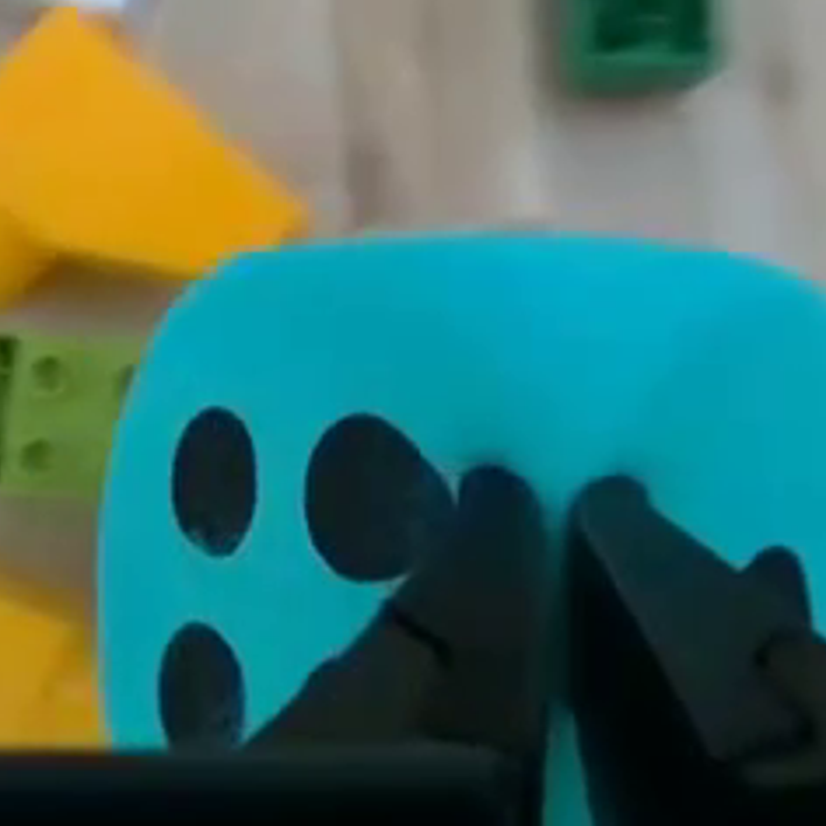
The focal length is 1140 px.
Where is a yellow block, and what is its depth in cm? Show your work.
Location: (103, 180)
Opposite edges: (1, 307), (185, 101)
Size in the image = √((185 − 1)² + (307 − 101)²) = 276 px
True size ≈ 5.5 cm
Depth = focal length × true size ÷ size in the image = 1140 × 5.5 ÷ 276 = 22.7 cm
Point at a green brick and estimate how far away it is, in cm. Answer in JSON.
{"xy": [638, 8], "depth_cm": 24.7}
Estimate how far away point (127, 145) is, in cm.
21.6
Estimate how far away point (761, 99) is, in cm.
26.4
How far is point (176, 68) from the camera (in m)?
0.25
